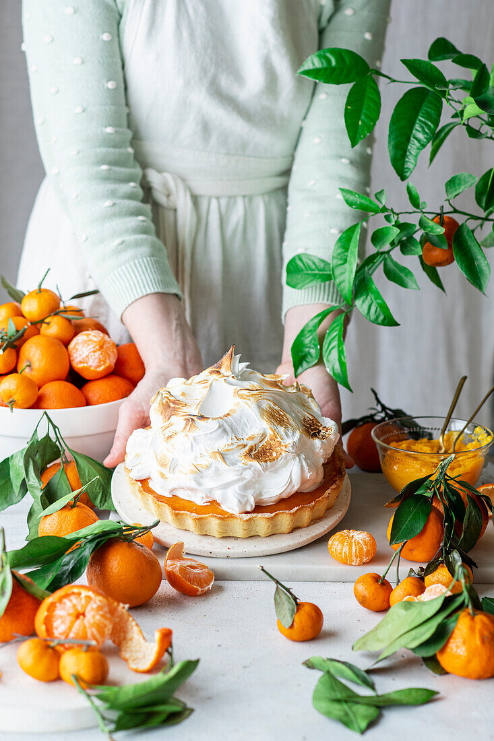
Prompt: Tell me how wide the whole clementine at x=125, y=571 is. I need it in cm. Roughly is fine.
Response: 7 centimeters

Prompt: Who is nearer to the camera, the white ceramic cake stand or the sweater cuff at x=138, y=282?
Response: the white ceramic cake stand

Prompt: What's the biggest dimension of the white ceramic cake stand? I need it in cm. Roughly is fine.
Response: 23 centimeters

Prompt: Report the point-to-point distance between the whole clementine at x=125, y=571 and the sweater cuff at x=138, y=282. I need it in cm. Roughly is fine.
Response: 53 centimeters

